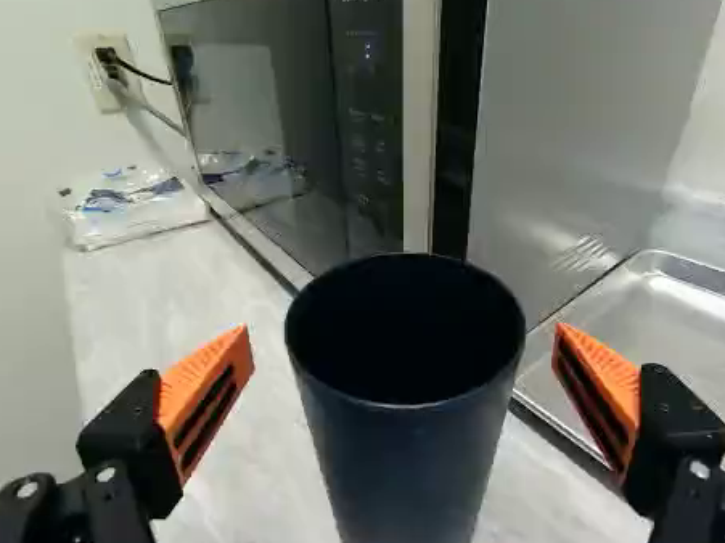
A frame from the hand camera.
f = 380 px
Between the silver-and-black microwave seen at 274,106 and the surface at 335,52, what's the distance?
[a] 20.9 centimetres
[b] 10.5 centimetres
b
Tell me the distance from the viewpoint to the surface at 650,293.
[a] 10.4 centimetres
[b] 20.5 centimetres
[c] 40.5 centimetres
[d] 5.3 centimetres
c
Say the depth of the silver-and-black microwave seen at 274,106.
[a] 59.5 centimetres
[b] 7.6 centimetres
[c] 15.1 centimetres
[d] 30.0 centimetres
d
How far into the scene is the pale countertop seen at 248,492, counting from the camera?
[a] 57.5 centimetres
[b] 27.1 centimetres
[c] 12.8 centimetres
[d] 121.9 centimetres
b
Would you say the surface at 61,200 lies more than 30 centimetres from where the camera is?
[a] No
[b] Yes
b
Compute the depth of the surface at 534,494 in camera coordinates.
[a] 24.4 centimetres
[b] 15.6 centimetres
a
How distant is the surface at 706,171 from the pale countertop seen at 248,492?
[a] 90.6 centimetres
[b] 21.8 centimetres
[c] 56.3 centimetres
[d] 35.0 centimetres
c
